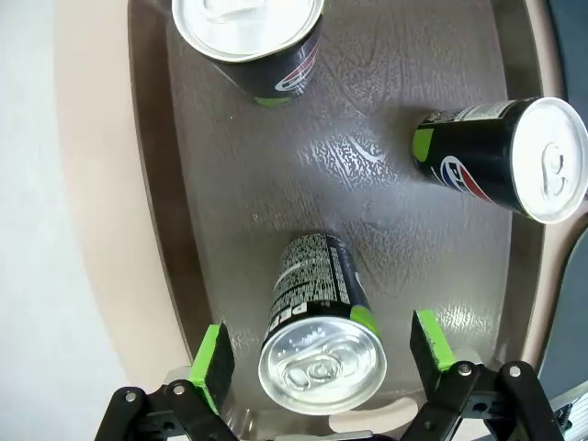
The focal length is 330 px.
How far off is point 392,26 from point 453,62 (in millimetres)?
52

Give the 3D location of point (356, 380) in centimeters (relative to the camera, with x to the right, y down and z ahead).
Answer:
(2.7, 6.6, 12.8)

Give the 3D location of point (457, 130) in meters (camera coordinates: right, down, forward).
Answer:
(0.083, -0.048, 0.150)

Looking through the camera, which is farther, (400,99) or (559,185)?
(400,99)

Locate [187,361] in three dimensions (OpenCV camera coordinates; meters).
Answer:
(-0.095, 0.122, 0.272)

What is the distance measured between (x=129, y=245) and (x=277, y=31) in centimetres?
20.9

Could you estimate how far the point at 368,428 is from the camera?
0.274m

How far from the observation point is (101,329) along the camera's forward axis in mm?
267

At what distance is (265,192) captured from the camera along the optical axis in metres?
0.228

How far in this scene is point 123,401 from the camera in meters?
0.098

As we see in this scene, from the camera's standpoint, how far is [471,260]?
0.242m

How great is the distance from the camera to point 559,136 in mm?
102

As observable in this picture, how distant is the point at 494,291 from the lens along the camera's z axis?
250 millimetres

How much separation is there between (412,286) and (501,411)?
0.572 feet

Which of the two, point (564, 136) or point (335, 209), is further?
point (335, 209)

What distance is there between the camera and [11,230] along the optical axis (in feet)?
0.794

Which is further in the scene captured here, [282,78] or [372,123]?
[372,123]

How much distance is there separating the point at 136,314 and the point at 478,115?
0.288 metres

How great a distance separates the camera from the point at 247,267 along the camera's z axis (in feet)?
0.799

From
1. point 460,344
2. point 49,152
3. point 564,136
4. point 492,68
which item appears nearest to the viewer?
point 564,136

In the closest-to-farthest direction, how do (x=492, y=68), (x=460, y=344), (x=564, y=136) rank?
(x=564, y=136)
(x=492, y=68)
(x=460, y=344)

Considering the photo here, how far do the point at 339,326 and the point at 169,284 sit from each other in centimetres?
14.5

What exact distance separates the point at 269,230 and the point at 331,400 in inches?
5.18
